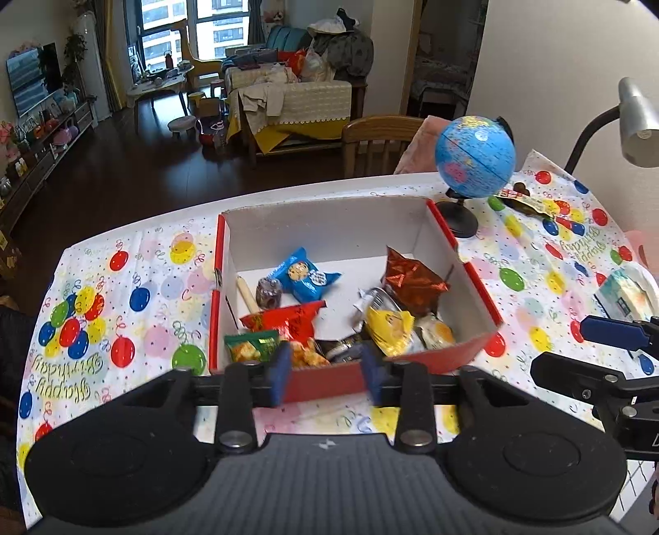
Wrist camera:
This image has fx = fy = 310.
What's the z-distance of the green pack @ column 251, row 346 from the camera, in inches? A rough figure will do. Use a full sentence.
Along the camera's viewing axis, the green pack @ column 251, row 346 is 11 in out.
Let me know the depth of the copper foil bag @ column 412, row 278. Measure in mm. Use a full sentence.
The copper foil bag @ column 412, row 278 appears at a camera distance of 361 mm.
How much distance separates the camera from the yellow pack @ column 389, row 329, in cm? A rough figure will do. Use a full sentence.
The depth of the yellow pack @ column 389, row 329 is 32 cm.
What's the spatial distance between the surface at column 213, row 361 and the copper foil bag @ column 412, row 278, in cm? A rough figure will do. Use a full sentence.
distance from the surface at column 213, row 361 to the copper foil bag @ column 412, row 278 is roughly 24 cm
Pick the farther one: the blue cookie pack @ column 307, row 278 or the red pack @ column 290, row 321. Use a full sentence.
Between the blue cookie pack @ column 307, row 278 and the red pack @ column 290, row 321, the more distant from the lens is the blue cookie pack.
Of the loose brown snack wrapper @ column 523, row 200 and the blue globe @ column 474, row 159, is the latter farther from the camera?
No.
